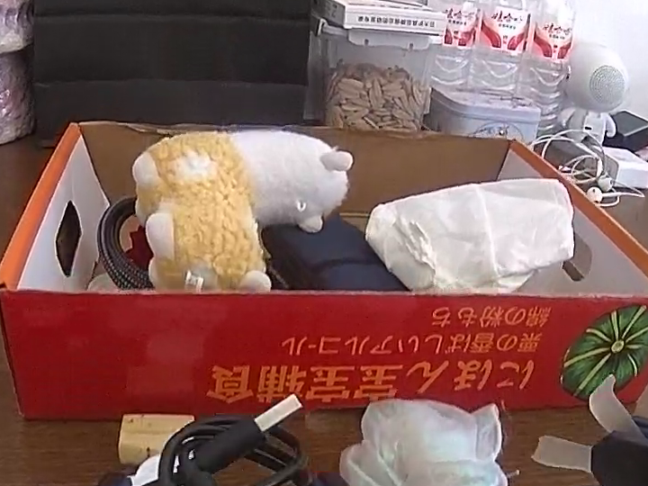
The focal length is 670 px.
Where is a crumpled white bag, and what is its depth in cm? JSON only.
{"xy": [471, 236], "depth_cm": 32.6}
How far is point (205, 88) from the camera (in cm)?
59.5
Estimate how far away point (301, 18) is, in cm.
55.9
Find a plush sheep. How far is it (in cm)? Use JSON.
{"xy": [228, 209], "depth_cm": 32.4}
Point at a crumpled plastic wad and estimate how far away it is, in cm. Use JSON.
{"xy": [426, 470], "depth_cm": 21.1}
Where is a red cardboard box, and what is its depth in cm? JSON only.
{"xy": [318, 362], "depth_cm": 28.4}
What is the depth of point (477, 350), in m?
0.286
